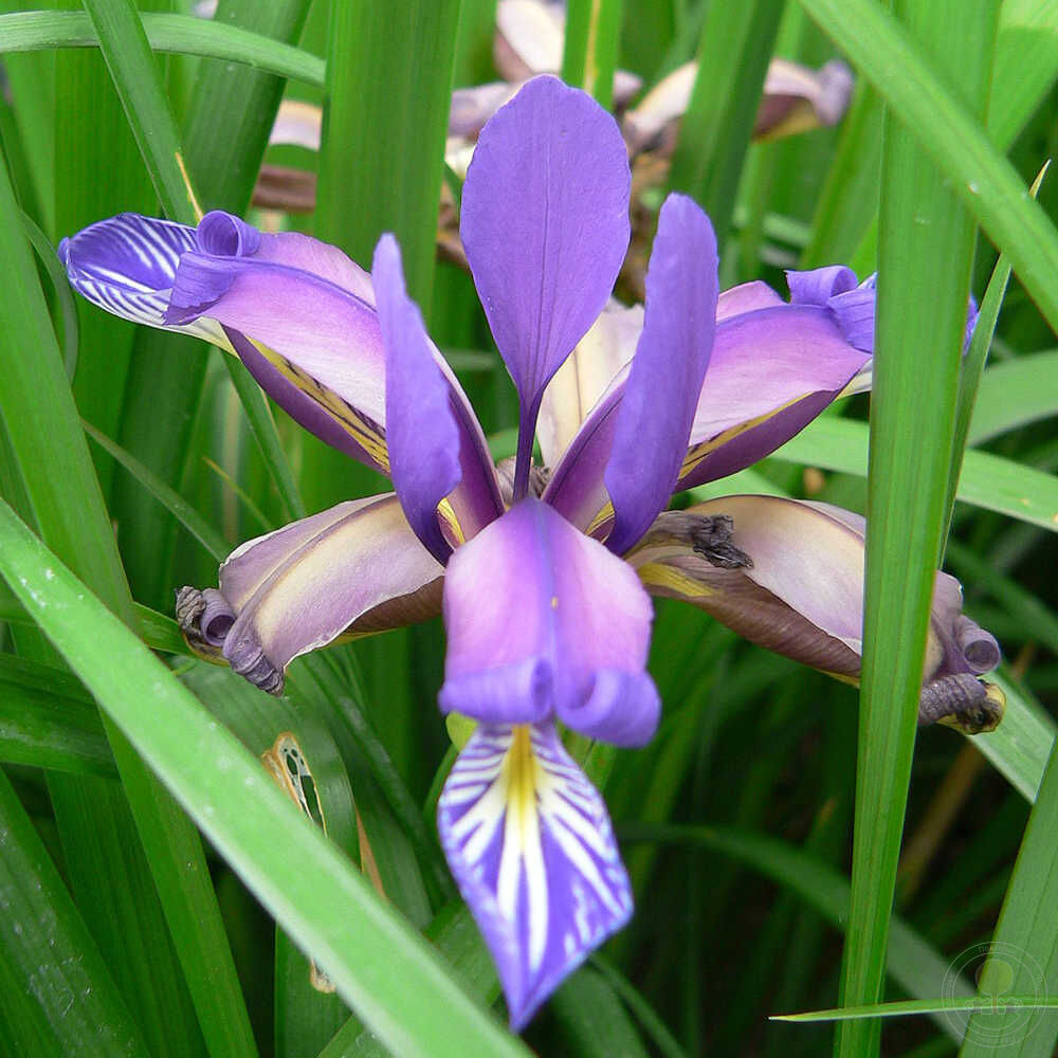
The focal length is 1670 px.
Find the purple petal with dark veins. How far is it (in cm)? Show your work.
Pixel: (663, 372)
Endpoints: (625, 550), (695, 204)
Size in pixels = √((695 - 625)² + (550 - 204)²) = 353 px
True size ≈ 2.5 cm
Distance = focal length × true size / size in pixels = 1670 × 2.5 / 353 = 11.8 cm
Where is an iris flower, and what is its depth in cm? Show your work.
Pixel: (526, 521)
Endpoints: (393, 239), (630, 913)
Size in pixels = √((630 - 393)² + (913 - 239)²) = 714 px
True size ≈ 5.6 cm
Distance = focal length × true size / size in pixels = 1670 × 5.6 / 714 = 13.1 cm
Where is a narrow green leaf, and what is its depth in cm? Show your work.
Pixel: (976, 368)
Endpoints: (941, 546), (1049, 162)
Size in pixels = √((1049 - 941)² + (546 - 162)²) = 399 px
True size ≈ 3.3 cm
Distance = focal length × true size / size in pixels = 1670 × 3.3 / 399 = 13.8 cm
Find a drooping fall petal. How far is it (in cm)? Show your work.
Pixel: (800, 585)
Endpoints: (651, 531), (997, 658)
Size in pixels = √((997 - 651)² + (658 - 531)²) = 369 px
True size ≈ 3.1 cm
Distance = focal length × true size / size in pixels = 1670 × 3.1 / 369 = 14.0 cm
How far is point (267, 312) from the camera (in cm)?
13.4
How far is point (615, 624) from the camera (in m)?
0.117
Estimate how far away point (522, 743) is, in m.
0.118
